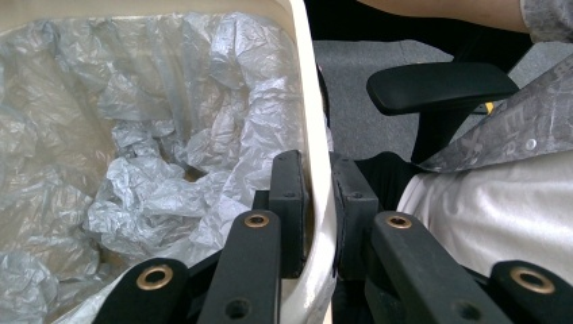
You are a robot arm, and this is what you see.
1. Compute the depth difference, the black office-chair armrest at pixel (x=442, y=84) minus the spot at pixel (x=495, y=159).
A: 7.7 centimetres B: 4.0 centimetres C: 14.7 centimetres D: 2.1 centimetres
A
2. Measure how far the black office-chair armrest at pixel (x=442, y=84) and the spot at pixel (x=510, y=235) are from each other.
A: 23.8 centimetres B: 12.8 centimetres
A
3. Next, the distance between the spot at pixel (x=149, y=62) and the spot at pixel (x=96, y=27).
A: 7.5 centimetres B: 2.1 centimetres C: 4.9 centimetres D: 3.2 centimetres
D
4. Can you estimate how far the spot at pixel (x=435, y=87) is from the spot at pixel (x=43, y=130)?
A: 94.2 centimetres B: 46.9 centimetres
B
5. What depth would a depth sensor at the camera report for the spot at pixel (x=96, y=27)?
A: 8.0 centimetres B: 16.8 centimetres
B
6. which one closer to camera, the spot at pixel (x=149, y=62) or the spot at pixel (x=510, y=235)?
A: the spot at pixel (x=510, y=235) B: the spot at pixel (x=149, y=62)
B
